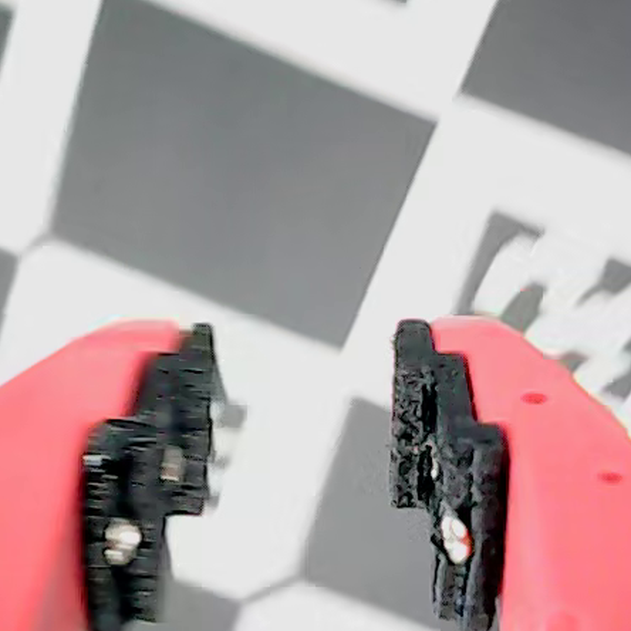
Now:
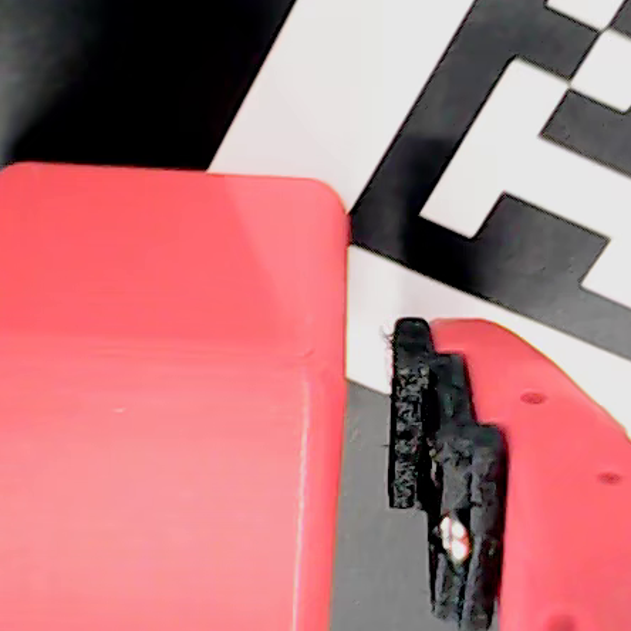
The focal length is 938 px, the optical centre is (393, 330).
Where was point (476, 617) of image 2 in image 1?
on the gripper
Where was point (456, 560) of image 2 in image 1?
moved
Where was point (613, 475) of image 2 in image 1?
on the gripper
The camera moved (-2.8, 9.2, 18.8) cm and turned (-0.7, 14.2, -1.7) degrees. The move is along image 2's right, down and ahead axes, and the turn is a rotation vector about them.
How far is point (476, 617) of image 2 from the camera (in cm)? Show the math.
In image 1: it moves with the camera, so can't triangulate
Depth by eye ≈ 10.3 cm
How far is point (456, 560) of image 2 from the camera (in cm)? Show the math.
In image 1: it moved, so can't triangulate
Depth by eye ≈ 10.2 cm
